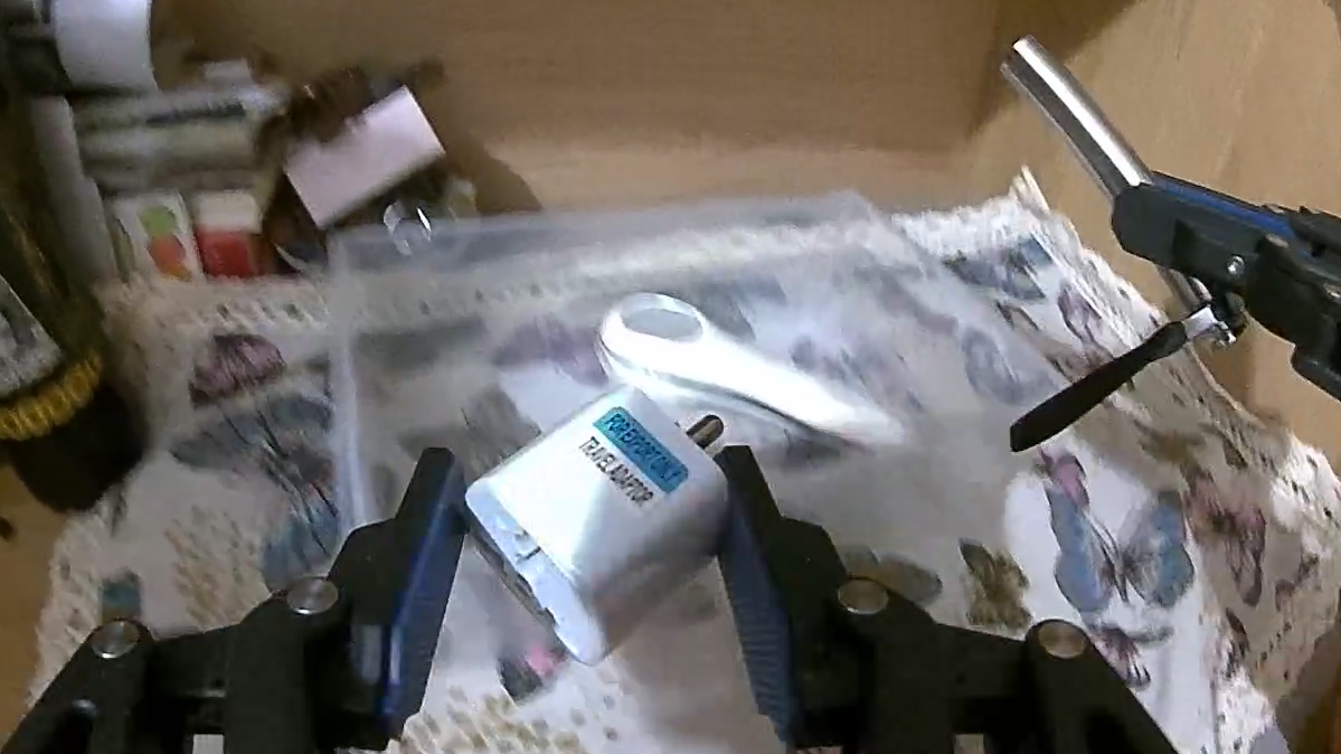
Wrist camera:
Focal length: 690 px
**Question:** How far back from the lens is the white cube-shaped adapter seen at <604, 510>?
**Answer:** 9.4 centimetres from the camera.

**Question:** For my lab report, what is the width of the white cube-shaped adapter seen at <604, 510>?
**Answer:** 3.5 centimetres

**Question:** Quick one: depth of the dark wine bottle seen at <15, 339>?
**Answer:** 17.7 centimetres, roughly.

